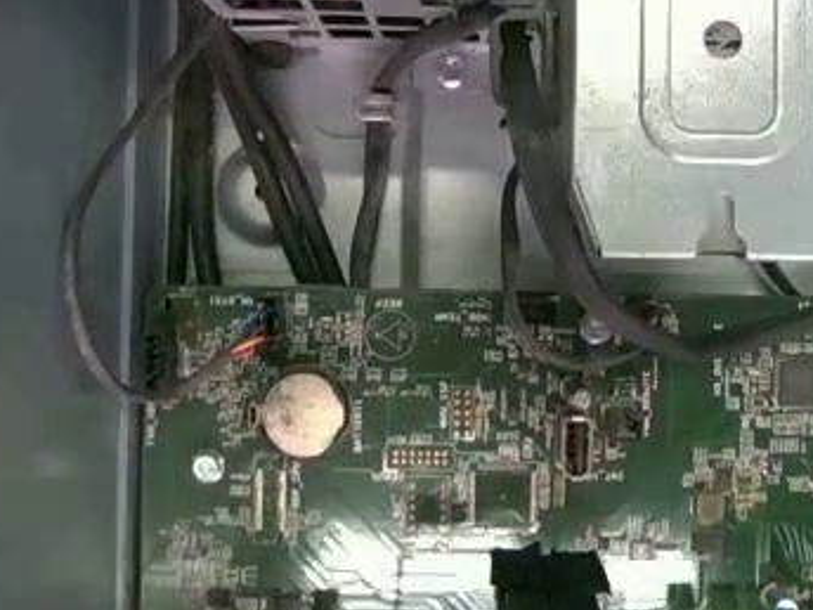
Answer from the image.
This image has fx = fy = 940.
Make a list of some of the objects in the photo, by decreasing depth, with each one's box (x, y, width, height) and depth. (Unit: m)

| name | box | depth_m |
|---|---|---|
| black cable | [347, 5, 149, 283] | 0.248 |
| black cable | [187, 66, 35, 220] | 0.247 |
| black cable | [163, 69, 31, 217] | 0.244 |
| black cable | [206, 33, 134, 253] | 0.241 |
| black cable | [752, 260, 52, 38] | 0.241 |
| black cable | [499, 168, 144, 206] | 0.233 |

